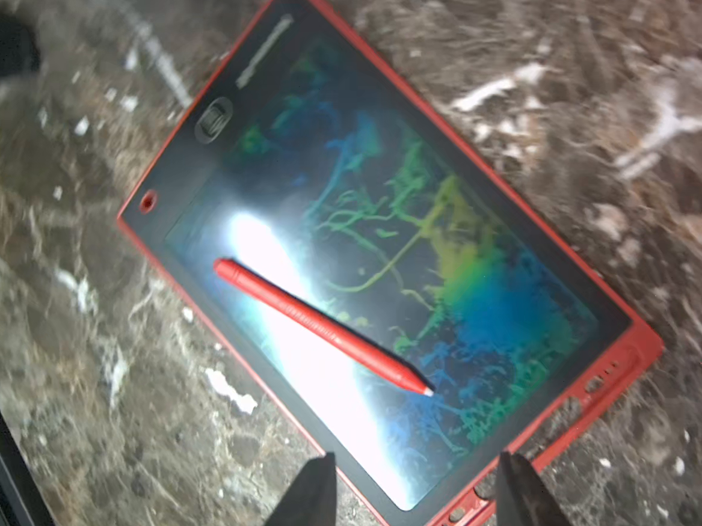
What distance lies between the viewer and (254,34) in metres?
0.200

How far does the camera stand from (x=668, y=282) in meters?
0.151

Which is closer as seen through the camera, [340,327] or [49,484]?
[340,327]

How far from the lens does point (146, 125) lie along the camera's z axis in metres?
0.227

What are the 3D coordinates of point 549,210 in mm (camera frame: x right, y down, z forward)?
(86, -21, 164)

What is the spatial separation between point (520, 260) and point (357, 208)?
0.250 ft

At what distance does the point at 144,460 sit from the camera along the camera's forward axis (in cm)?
24.0

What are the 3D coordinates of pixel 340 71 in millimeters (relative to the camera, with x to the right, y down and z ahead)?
(-4, -83, 187)

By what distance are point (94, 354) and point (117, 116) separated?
0.121 m

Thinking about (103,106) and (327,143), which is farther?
(103,106)

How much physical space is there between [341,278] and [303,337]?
3.3 centimetres

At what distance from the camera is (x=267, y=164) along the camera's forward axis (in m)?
0.201

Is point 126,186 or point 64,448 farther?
point 64,448

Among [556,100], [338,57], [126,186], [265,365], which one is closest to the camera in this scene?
[556,100]

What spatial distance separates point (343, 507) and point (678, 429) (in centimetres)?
15.5

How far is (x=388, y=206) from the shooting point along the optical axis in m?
0.183

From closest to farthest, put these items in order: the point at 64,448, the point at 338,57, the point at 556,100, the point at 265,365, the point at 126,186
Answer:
the point at 556,100, the point at 338,57, the point at 265,365, the point at 126,186, the point at 64,448

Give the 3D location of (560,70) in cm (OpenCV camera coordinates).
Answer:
(9.0, -7.7, 15.9)

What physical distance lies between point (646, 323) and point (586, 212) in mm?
49

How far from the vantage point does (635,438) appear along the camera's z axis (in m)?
0.159

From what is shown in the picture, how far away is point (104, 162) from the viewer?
0.237 m

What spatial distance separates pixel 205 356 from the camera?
0.734 ft

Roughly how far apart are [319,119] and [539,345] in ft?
0.451
